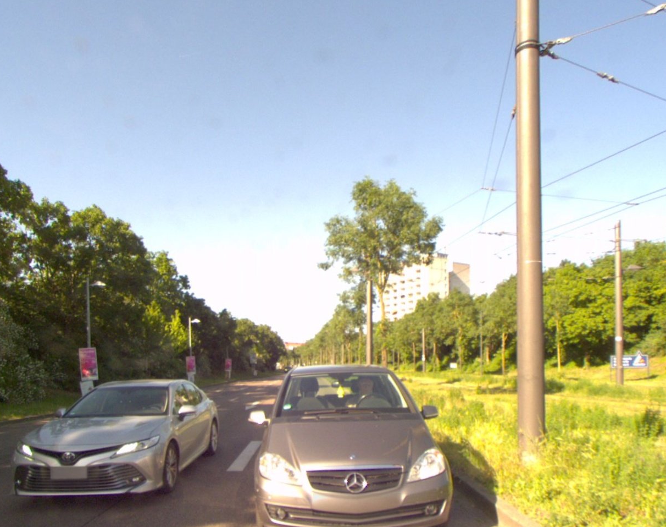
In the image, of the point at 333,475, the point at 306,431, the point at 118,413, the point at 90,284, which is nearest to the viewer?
the point at 333,475

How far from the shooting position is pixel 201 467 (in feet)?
26.4

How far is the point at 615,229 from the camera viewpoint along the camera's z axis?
26259 millimetres

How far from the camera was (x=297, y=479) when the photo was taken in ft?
12.9

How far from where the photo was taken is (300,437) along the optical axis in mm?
4515

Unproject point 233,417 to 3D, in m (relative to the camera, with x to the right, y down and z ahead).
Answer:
(-3.54, 5.29, 16.45)

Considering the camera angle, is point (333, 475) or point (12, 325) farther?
point (12, 325)

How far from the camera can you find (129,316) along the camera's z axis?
93.6 ft

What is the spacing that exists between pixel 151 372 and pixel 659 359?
43755 mm

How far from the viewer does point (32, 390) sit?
20.9 meters

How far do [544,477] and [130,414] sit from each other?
614 cm

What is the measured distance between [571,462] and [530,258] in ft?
8.18

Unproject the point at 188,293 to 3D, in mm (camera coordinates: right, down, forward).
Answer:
(-16807, 3452, 56564)

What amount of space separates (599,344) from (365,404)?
5224 centimetres

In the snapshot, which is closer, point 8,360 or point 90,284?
point 8,360

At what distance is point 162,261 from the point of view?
56.0 metres

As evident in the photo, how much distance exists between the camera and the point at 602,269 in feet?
173

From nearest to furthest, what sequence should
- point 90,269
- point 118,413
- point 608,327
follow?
point 118,413 → point 90,269 → point 608,327

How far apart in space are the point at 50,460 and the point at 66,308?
27.6m

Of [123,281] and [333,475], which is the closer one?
[333,475]

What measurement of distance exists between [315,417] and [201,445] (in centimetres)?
308

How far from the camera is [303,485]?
12.6ft

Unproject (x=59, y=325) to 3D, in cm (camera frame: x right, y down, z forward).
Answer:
(-1784, 391, 3093)
